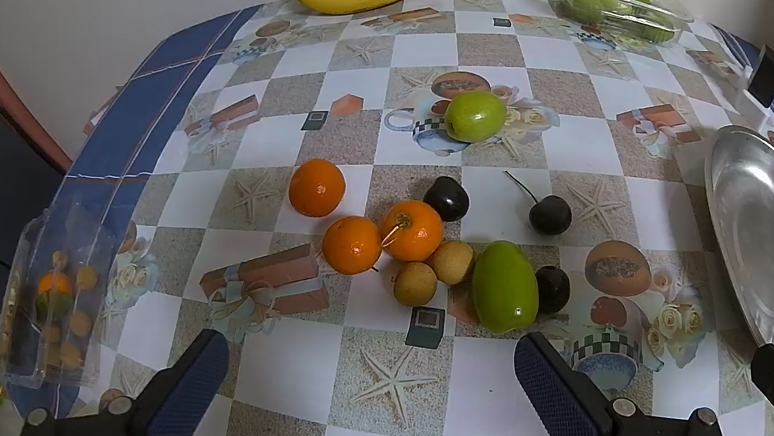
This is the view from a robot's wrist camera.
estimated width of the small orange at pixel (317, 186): 36mm
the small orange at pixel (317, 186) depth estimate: 218mm
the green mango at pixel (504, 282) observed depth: 164mm
